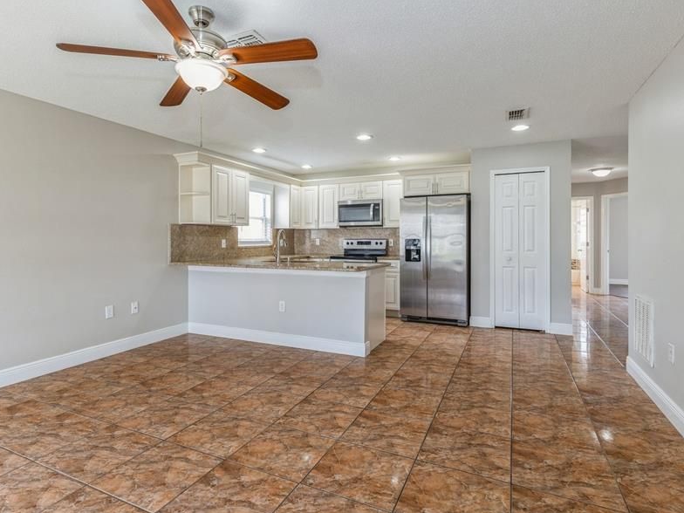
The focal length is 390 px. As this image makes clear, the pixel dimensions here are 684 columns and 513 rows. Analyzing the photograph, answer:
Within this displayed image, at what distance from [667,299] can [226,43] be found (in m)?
3.28

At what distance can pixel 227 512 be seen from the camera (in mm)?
1739

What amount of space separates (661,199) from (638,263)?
0.72 meters

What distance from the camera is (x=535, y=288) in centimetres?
513

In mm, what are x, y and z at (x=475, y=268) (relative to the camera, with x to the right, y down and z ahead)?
(1797, 148, 5402)

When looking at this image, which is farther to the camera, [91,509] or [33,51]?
[33,51]

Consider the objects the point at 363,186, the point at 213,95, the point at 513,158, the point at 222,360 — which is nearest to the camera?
the point at 213,95

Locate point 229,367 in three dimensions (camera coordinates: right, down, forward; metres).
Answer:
(-1.07, 1.04, 3.66)

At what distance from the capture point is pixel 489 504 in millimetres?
1850

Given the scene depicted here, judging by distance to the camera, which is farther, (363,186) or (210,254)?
(363,186)

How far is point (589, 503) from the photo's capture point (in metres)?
1.87

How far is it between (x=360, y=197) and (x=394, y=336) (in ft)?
8.51

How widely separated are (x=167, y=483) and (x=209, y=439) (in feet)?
1.43

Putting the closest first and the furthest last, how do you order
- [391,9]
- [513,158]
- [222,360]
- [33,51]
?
[391,9] < [33,51] < [222,360] < [513,158]

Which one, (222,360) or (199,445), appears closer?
(199,445)

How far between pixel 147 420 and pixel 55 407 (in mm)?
785

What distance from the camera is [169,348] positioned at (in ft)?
14.0

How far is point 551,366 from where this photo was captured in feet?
12.5

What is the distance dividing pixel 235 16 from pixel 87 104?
2149 millimetres

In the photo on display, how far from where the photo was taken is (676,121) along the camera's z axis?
8.51ft

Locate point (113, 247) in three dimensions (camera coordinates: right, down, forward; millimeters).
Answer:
(-2409, -101, 3971)

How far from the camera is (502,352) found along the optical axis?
168 inches

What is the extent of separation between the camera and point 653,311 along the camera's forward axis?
2999mm
